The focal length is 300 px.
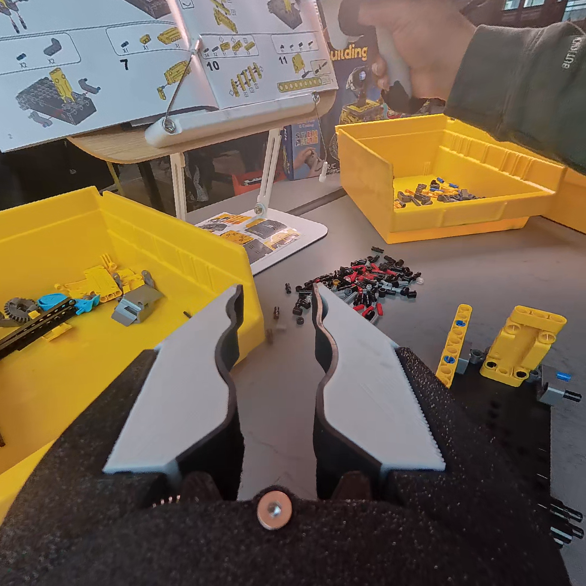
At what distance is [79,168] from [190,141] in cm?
210.9

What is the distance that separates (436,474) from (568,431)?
0.686 ft

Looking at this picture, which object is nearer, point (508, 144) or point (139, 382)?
point (139, 382)

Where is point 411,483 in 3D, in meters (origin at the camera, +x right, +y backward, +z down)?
(0.024, -0.058, 0.038)

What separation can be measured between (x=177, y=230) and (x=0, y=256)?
0.222 m

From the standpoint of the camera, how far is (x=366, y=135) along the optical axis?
23.29 inches

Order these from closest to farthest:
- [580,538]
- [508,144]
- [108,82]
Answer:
1. [580,538]
2. [108,82]
3. [508,144]

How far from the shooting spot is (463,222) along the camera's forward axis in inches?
15.41

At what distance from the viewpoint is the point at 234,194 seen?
8.163 feet

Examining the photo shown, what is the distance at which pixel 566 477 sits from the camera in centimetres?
17.3

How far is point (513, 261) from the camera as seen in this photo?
0.366 metres

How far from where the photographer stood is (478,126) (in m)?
0.331

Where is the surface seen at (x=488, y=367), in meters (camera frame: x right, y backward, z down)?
(0.128, -0.199, 0.050)

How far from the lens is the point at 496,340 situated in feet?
0.616

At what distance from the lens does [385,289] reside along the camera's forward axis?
1.062 ft

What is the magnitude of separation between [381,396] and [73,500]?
0.231 ft

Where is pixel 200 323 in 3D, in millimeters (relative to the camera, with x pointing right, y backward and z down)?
(-33, -104, 11)

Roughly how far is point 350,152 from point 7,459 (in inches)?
21.45

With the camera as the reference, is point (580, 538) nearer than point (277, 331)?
Yes

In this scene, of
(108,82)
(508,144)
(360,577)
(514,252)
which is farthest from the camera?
(508,144)

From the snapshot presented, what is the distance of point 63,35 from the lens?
0.757ft

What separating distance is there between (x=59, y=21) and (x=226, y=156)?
2.534 meters

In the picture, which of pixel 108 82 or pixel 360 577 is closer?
pixel 360 577
